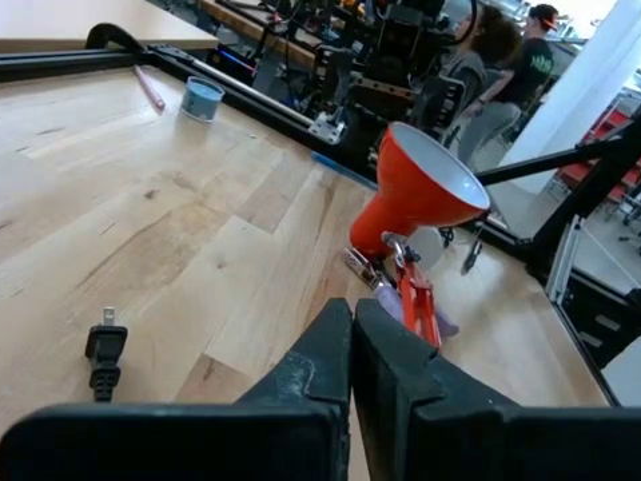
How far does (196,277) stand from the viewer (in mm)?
338

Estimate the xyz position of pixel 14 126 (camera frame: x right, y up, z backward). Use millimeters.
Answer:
(-283, 105, -393)

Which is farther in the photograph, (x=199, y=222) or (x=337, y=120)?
(x=337, y=120)

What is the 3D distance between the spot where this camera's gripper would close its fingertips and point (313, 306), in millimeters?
268

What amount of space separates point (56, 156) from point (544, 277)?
742 millimetres

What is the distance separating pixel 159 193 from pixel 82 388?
225 mm

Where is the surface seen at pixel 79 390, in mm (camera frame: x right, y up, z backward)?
(-127, -79, -223)

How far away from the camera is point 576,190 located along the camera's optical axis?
74.4 centimetres

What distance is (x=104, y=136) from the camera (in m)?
0.451

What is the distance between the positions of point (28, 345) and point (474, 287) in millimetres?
502

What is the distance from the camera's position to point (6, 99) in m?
0.423

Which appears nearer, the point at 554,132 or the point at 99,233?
the point at 99,233

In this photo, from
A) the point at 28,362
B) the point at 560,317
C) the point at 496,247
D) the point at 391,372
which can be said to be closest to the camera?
the point at 391,372

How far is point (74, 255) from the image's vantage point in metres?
0.297

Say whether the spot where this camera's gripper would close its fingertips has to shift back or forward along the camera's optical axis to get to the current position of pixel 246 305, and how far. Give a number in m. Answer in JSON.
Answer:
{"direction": "forward", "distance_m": 0.228}

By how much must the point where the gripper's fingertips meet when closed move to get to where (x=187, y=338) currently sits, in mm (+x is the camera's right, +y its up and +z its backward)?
(-97, -45, -174)

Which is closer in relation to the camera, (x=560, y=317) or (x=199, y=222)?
(x=199, y=222)

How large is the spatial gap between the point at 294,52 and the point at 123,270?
2.174 metres

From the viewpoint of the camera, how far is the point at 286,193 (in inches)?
21.43

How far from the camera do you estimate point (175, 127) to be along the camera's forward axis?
0.555 metres

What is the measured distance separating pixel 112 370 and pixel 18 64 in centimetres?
41.4

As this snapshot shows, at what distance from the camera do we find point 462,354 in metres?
0.422

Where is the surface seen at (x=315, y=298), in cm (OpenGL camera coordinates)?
(-0.4, -5.2, -38.6)

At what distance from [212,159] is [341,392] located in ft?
1.631

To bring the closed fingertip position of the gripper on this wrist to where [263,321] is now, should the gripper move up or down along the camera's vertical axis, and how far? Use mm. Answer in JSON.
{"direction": "down", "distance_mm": 42}

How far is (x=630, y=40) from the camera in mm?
3310

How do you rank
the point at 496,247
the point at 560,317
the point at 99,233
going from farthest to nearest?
the point at 496,247 → the point at 560,317 → the point at 99,233
